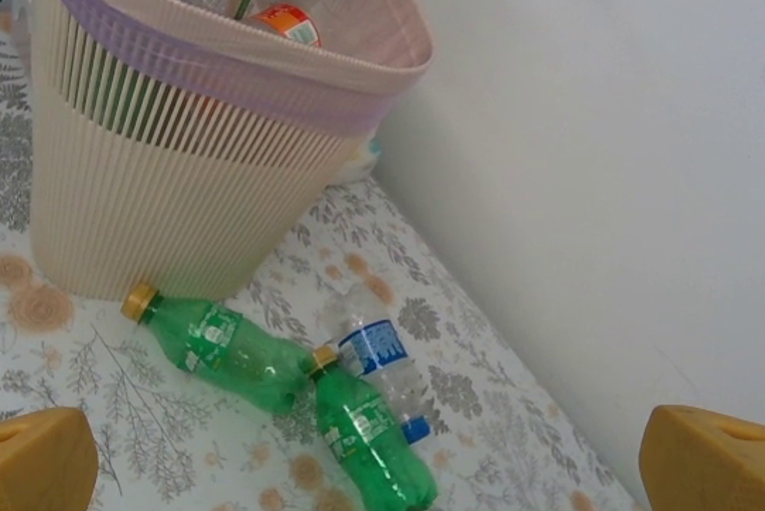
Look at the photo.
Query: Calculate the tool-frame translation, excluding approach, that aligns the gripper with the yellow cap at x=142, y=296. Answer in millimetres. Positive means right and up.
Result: (-179, -171)
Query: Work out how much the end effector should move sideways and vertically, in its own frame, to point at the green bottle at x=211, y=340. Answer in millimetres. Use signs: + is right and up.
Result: (-121, -197)
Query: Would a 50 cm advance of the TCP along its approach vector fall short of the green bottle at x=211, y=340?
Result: no
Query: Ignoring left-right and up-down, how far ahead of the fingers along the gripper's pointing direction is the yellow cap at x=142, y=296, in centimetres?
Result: 30.7
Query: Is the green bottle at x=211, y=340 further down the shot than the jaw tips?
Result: no
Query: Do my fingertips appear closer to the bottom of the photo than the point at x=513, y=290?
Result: yes
